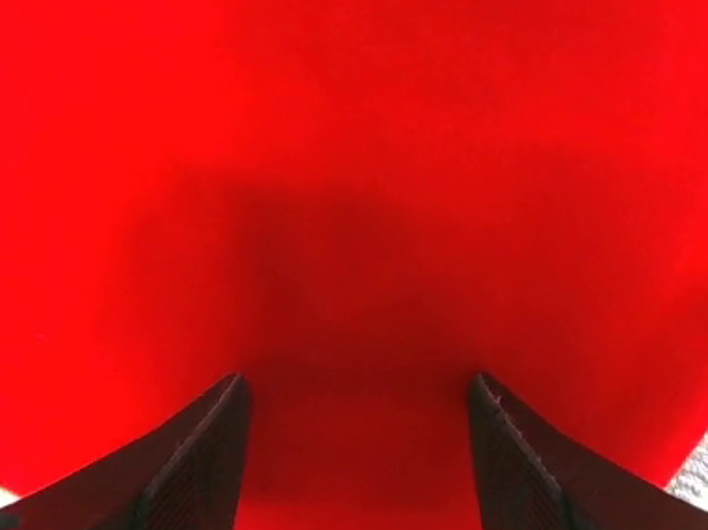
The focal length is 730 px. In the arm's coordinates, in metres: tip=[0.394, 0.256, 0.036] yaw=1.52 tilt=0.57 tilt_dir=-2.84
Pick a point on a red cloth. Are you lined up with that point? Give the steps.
Red cloth: at (348, 123)
Spot straight below the gripper: (364, 375)
Offset right in the image: about -0.003 m
Offset up in the image: about 0.053 m
Image right, in the arm's axes = (cos(yaw), sin(yaw)) = (cos(1.52), sin(1.52)) = (0.051, 0.999)
Image up, in the arm's axes = (-sin(yaw), cos(yaw)) = (-0.999, 0.051)
Move = offset right * image right + offset up * image up = -0.003 * (0.051, 0.999) + 0.053 * (-0.999, 0.051) = (-0.053, 0.000) m
New position = tip + move = (0.394, 0.256) + (-0.053, 0.000) = (0.341, 0.256) m
Length of the move = sqrt((-0.053)^2 + 0.000^2) = 0.053 m
Lined up (within 0.02 m)? 0.053 >= 0.02, so no
